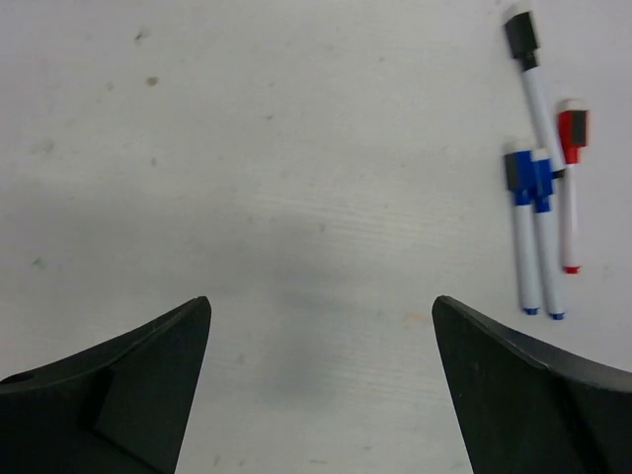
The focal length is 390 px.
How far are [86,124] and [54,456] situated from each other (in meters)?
0.211

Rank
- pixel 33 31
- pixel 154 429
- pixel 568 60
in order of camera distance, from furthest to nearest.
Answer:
pixel 568 60 > pixel 33 31 > pixel 154 429

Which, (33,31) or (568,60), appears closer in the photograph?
(33,31)

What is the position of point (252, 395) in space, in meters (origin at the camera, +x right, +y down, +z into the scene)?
(-0.044, 0.094, 0.239)

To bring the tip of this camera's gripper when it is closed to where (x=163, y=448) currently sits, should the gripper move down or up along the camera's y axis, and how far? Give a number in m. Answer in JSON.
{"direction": "down", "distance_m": 0.040}

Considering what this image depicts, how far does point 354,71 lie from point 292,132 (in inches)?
2.12

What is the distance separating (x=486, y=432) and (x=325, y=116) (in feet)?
0.625

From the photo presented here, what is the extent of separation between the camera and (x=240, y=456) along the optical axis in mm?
239

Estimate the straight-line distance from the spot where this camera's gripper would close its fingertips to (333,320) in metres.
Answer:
0.098

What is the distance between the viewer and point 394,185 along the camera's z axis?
0.243m

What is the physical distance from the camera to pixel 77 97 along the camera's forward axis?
222 mm

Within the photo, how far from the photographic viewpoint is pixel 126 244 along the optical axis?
0.228m

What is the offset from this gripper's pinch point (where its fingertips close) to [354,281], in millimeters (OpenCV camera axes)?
(20, 6, 93)

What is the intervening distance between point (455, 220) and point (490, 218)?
2.3cm

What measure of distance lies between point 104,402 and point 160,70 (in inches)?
8.10

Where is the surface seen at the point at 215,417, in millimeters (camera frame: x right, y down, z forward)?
(-66, 107, 237)

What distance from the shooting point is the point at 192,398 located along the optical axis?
131 mm

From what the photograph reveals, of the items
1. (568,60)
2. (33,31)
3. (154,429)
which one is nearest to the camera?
(154,429)

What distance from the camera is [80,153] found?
22.3cm

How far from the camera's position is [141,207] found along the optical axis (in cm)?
22.8

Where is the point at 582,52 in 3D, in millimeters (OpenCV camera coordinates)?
(170, -125, 252)

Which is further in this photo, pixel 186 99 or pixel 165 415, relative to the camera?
pixel 186 99

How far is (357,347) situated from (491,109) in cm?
17.4

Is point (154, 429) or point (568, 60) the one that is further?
point (568, 60)

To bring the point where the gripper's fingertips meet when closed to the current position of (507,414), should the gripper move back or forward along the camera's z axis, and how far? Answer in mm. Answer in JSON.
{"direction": "back", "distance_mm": 59}

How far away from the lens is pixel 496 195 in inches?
9.84

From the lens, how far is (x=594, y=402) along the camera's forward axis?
0.062m
